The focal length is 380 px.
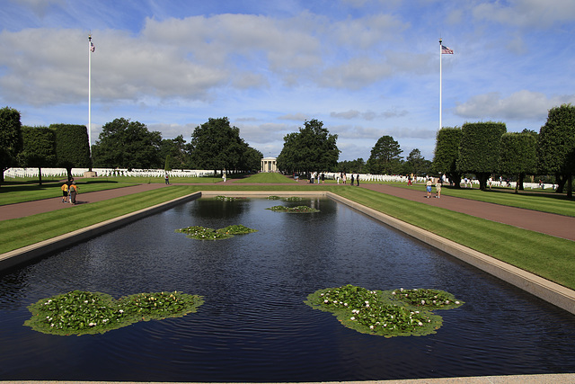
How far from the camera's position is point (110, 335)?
7336mm

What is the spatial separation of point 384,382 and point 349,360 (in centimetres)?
113

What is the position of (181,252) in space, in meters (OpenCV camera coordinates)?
(-4.05, 2.31, 14.50)

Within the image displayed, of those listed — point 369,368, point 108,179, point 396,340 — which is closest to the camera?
point 369,368

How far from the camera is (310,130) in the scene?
67812 mm

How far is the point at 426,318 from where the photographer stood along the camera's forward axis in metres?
8.20

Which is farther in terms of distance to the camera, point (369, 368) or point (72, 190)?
point (72, 190)

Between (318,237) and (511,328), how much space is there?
10.3 meters

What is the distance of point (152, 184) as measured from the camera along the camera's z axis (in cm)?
5316

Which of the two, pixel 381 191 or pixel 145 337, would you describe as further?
pixel 381 191

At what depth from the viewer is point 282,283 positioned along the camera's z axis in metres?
10.6

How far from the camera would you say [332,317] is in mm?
8289

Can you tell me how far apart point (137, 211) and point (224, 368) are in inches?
788

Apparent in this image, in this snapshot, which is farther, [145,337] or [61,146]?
[61,146]

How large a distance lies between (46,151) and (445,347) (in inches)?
2114

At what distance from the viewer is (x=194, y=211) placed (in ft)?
90.3

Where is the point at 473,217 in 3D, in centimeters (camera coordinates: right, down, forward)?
(984, 133, 1995)

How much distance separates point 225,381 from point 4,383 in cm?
296

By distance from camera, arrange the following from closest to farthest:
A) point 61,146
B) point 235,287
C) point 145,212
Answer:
point 235,287, point 145,212, point 61,146

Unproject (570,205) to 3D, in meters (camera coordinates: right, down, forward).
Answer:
(19.47, 0.93, 26.06)

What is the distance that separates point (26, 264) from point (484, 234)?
17.2 meters

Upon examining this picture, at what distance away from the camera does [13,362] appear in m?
6.21

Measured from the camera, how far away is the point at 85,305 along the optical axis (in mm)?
8516
